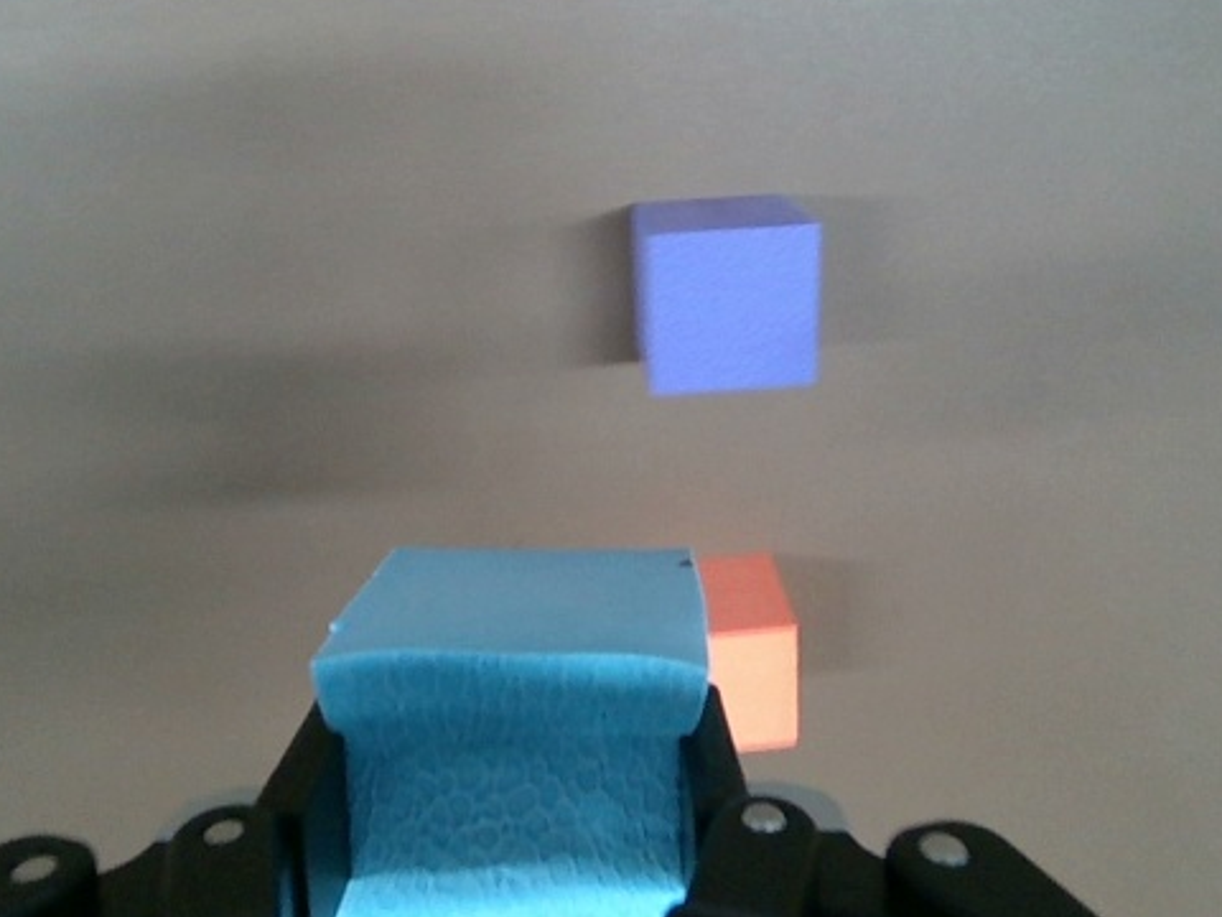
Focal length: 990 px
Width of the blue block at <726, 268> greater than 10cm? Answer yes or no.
No
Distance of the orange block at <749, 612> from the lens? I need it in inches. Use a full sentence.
The distance from the camera to the orange block at <749, 612> is 16.6in.
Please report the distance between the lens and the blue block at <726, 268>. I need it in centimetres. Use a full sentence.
The distance from the camera to the blue block at <726, 268> is 34.6cm.
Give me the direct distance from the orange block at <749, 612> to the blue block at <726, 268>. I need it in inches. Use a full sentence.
A straight line from the orange block at <749, 612> to the blue block at <726, 268> would be 6.3in long.
